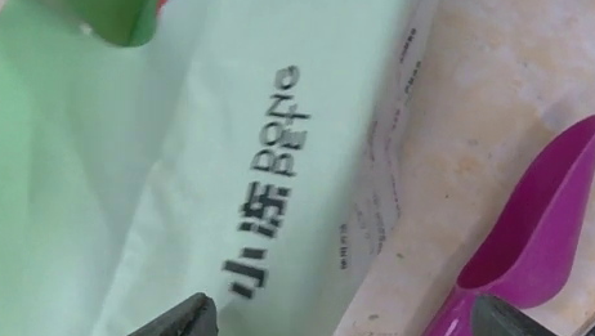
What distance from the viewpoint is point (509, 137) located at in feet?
1.09

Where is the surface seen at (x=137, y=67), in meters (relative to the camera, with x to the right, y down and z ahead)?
(-0.046, -0.029, 0.172)

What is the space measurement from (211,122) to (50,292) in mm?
65

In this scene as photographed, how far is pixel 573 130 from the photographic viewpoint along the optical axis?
0.30 meters

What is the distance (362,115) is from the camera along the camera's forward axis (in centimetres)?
15.8

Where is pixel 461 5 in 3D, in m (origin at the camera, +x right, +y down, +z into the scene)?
(0.101, -0.099, 0.344)

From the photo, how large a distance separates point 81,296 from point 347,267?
7.7cm

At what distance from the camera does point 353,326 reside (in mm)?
330

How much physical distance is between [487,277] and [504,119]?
0.10 m

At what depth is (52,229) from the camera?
0.529 ft

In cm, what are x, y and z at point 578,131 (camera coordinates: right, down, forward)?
(15.3, -2.0, 29.0)

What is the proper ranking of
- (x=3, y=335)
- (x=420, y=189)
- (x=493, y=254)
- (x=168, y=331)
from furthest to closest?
(x=420, y=189) → (x=493, y=254) → (x=3, y=335) → (x=168, y=331)

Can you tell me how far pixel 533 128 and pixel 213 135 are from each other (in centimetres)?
23.4

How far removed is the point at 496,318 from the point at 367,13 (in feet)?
0.31

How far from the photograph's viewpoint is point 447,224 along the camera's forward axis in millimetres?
330

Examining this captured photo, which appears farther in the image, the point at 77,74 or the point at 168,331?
the point at 77,74

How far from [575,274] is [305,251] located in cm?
23.9

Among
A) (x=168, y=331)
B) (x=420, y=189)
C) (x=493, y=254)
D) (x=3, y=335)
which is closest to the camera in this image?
(x=168, y=331)

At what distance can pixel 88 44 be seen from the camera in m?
0.17

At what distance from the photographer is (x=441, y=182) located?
1.095 ft

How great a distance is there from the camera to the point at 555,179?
10.76 inches

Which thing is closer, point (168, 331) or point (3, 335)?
point (168, 331)

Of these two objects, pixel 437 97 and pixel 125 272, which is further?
pixel 437 97
